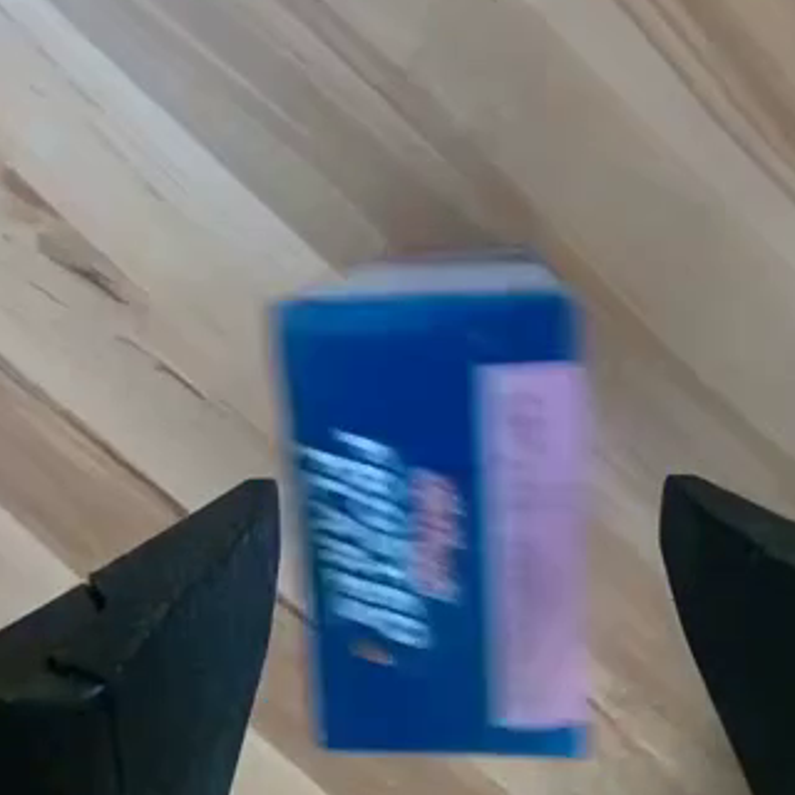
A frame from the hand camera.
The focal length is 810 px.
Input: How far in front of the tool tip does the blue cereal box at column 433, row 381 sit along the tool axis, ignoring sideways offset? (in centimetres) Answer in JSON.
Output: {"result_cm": 1.2}
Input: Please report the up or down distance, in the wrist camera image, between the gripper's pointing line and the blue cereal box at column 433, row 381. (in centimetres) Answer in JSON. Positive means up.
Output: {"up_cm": 1.4}
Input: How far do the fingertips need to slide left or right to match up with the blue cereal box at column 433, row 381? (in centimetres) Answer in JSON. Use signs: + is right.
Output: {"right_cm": -0.6}
